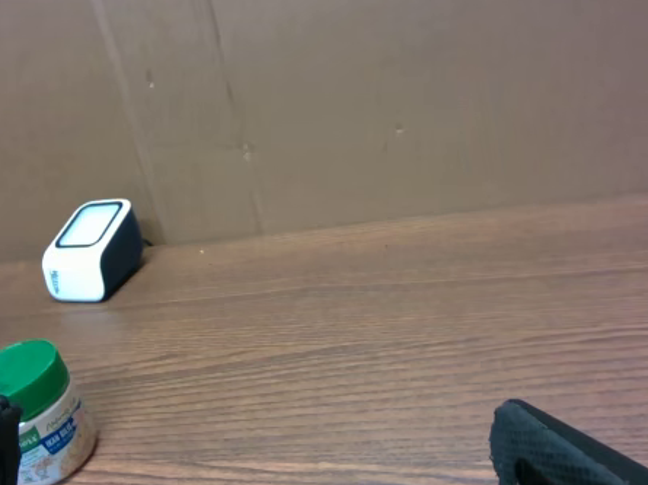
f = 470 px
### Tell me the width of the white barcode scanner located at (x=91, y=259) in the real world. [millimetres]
approx. 116 mm

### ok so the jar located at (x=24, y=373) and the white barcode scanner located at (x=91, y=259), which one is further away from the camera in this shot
the white barcode scanner

